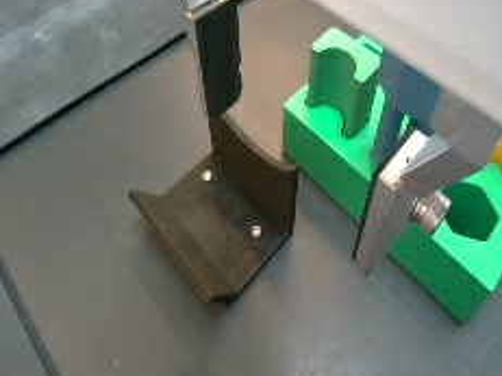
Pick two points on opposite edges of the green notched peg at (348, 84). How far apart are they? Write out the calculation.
True size: about 6.4 cm
Edges: (308, 77), (375, 89)
Size in the image = sqrt((375 - 308)^2 + (89 - 77)^2) = 68 px
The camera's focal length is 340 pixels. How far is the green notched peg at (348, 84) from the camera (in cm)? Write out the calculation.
Distance from the camera = focal length * true size / size in the image = 340 * 6.4 / 68 = 32.0 cm
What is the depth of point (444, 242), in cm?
28.3
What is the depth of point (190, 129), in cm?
40.8
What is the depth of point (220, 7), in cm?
14.8
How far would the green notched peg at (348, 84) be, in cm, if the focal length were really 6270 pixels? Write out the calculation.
Distance from the camera = focal length * true size / size in the image = 6270 * 6.4 / 68 = 590.1 cm
